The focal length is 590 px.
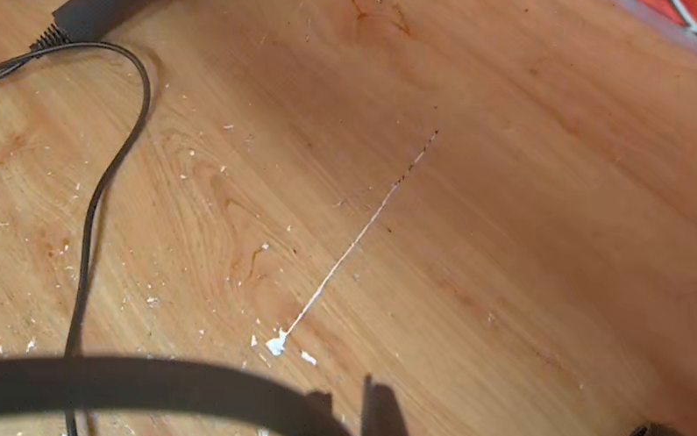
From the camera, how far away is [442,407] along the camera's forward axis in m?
0.358

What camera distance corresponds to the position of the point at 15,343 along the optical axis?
0.382m

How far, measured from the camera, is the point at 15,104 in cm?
45.3

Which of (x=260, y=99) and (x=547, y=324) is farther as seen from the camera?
(x=260, y=99)

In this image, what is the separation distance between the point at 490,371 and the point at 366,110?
18.4 cm

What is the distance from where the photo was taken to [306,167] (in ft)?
1.375

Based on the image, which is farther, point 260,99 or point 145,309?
point 260,99

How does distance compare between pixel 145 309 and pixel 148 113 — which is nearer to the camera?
pixel 145 309

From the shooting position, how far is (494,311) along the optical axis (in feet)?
1.232

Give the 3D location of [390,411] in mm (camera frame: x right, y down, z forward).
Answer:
(6, 25, 93)

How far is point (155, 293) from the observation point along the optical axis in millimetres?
390

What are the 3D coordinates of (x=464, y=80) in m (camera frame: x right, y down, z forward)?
(0.089, -0.100, 0.441)

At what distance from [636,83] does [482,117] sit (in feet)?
0.396

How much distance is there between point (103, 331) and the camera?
0.383 m

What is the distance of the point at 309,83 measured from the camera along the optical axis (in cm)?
44.7

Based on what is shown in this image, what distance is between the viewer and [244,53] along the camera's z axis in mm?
461

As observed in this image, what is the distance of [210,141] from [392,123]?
0.134 meters

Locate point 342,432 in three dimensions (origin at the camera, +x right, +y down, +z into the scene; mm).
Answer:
(-1, 27, 90)

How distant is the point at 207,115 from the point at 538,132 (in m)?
0.245

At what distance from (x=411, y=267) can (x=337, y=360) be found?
0.070m

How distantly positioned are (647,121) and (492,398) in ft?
0.710
